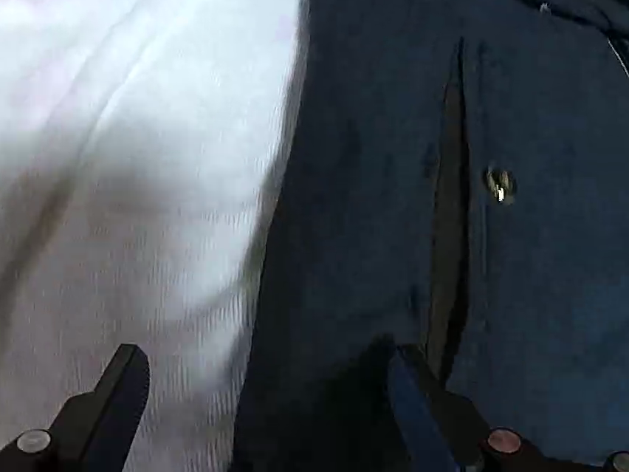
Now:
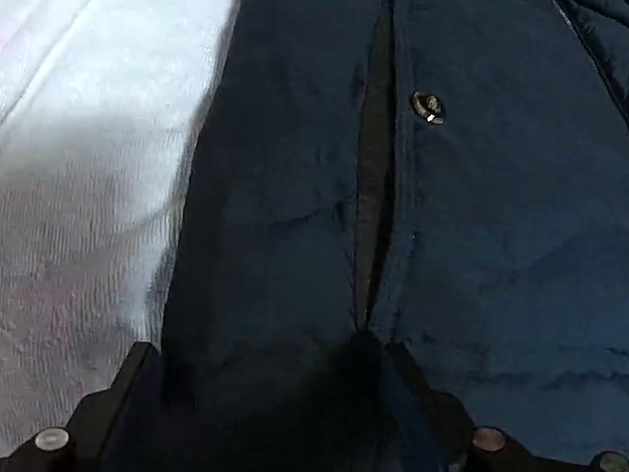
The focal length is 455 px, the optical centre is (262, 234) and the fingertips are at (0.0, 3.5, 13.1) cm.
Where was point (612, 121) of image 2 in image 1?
out of view
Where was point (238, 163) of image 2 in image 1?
[313, 245]
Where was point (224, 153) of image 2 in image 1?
[298, 233]
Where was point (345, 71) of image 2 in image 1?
[417, 141]
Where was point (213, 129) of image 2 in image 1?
[287, 206]
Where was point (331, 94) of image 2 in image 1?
[403, 163]
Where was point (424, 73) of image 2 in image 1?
[493, 136]
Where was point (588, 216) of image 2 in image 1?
out of view
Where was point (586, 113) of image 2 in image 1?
out of view
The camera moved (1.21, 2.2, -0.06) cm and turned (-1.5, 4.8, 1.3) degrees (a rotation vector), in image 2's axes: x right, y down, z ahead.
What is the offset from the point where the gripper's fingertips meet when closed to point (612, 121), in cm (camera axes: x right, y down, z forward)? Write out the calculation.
In image 1: out of view, so can't triangulate
Depth ≈ 19.4 cm
Right of the camera ≈ 19.7 cm
Down from the camera ≈ -6.4 cm
Offset = (right, down, depth) − fingertips = (19.7, -6.4, 19.4) − (0.0, 3.5, 13.1) = (19.7, -9.9, 6.3) cm
Would closing now pinch that exact spot? no
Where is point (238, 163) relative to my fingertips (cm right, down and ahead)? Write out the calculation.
In image 1: (313, 245)
Lens distortion: small
Without the rotation = (313, 245) rotated by (1.5, -4.8, -1.3) degrees = (275, 232)
Parallax in y = 232 − 163 = 69 px
Pixels from centre = 232 − 234 = -2 px
Depth = (focal length × move down − pixels from centre × move ahead) ÷ parallax = (455 × 2.2 − (-2) × (-0.06)) ÷ 69 = (1001 − 0.12) ÷ 69 = 1000.88 ÷ 69 = 14.5 cm
Right of the camera = (x − centre x) × depth ÷ focal length = (238 − 262) × 14.5 ÷ 455 = -0.8 cm
Down from the camera = (y − centre y) × depth ÷ focal length = (163 − 234) × 14.5 ÷ 455 = -2.3 cm
Offset = (right, down, depth) − fingertips = (-0.8, -2.3, 14.5) − (0.0, 3.5, 13.1) = (-0.8, -5.8, 1.4) cm
Would closing now pinch that exact spot? no
